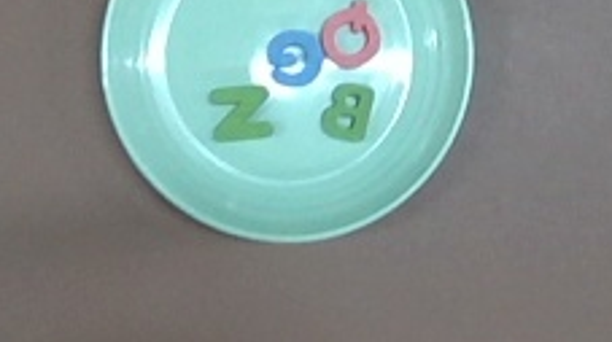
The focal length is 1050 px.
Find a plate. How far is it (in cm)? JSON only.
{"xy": [289, 25], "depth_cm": 56.8}
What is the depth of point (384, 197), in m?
0.563
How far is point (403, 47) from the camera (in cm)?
56.8
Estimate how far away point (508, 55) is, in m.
0.575
